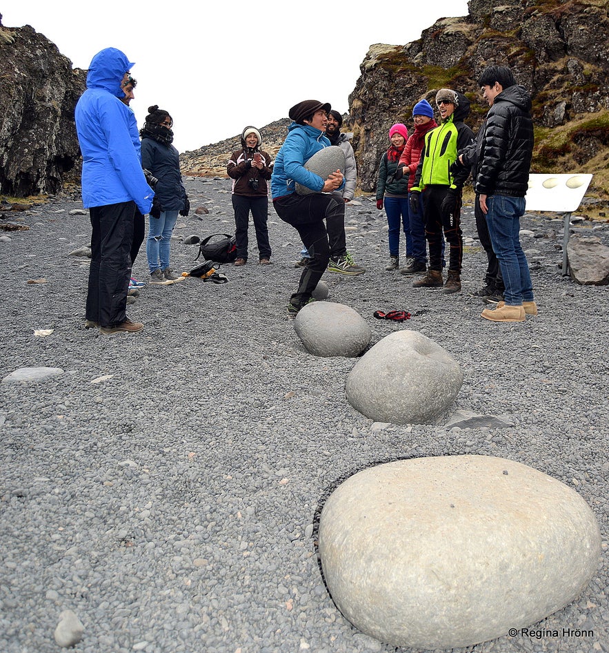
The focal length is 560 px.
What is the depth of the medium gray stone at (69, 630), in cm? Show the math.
Endpoints: (67, 609), (67, 647)
True size ≈ 15.1 cm
Apparent size = 647 − 609 = 38 px
Distance from the camera = focal length × true size ÷ apparent size = 560 × 15.1 ÷ 38 = 222.5 cm
